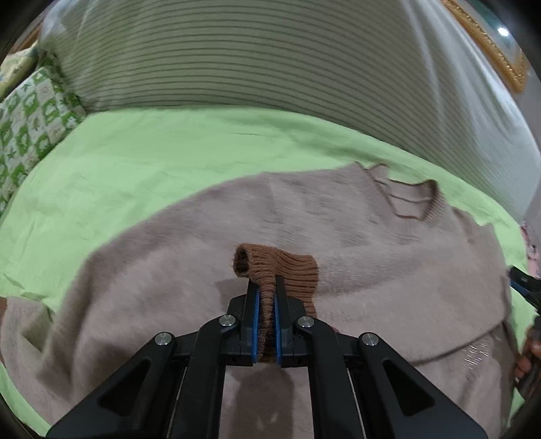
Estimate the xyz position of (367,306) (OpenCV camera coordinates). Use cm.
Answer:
(7.2, 5.8, 12.9)

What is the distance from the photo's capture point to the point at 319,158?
196mm

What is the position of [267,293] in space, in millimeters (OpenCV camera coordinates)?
(0, 32, 96)

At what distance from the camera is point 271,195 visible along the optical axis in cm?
17.0

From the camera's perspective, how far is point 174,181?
6.66 inches

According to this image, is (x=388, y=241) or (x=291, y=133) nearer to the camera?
(x=388, y=241)

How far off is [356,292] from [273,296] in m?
0.07

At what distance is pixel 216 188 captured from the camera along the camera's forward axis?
16.7cm

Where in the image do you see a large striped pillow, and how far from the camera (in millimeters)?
[237,57], 171 millimeters

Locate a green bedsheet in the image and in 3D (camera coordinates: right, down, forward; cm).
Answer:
[152,162], at (-11.3, -6.3, 17.8)

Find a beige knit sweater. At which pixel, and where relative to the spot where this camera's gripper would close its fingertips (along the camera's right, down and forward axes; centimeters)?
[355,236], offset (7.1, -2.6, 2.6)

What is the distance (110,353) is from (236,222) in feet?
0.46

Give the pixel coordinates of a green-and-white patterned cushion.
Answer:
(30, 115)

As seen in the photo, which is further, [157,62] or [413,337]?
[157,62]

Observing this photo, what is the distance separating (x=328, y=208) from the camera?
17.0 cm

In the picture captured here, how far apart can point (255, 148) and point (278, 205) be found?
0.222 ft

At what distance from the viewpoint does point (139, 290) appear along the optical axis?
0.12 meters

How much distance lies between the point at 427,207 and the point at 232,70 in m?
0.27

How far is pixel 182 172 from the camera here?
0.17 metres

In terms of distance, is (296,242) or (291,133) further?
(291,133)

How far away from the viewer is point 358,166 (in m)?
0.20
